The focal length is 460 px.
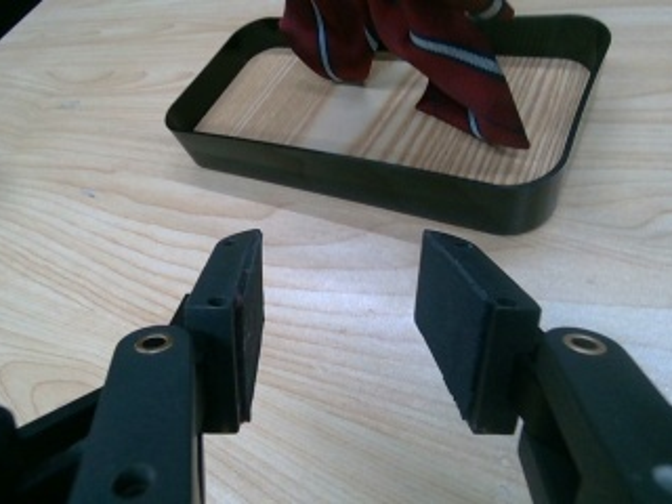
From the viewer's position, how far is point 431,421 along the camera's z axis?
154 millimetres

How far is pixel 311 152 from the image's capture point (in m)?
0.195

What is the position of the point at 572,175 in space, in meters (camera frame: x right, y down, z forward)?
(0.095, -0.031, 0.191)

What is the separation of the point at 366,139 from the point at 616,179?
0.343 feet

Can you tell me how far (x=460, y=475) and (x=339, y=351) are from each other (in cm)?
5.8

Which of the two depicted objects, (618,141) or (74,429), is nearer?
(74,429)

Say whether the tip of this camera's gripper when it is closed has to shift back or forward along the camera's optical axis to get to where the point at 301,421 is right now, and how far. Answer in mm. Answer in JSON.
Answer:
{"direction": "forward", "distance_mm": 52}

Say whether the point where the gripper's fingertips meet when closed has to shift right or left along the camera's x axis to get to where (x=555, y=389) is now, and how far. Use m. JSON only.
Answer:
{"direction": "right", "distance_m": 0.030}

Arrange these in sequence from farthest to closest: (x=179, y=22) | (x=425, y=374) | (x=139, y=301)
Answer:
1. (x=179, y=22)
2. (x=139, y=301)
3. (x=425, y=374)

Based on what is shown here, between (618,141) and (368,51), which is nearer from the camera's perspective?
(618,141)

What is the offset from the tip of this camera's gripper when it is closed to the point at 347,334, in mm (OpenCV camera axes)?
(3, 26, 66)

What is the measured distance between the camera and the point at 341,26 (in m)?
0.216

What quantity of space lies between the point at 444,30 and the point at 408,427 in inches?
5.40

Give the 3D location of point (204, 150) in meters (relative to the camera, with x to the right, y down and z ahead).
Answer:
(-0.070, -0.054, 0.238)

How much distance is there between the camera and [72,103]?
0.353 metres

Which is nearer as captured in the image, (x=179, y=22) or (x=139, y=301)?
(x=139, y=301)

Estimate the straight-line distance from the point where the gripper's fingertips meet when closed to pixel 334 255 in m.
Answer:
0.088

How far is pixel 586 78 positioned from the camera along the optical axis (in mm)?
204

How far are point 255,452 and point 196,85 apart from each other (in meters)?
0.201

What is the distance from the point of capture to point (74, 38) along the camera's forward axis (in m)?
0.428

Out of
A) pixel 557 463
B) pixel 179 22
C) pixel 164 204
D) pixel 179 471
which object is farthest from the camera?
pixel 179 22

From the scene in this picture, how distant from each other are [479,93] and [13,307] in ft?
0.842

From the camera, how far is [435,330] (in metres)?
0.099

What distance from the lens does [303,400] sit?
6.67 inches

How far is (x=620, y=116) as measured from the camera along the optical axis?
0.200 metres

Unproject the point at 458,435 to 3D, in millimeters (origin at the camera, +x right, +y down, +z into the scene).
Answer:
(39, 59, 150)

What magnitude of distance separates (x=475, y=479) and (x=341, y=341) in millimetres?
64
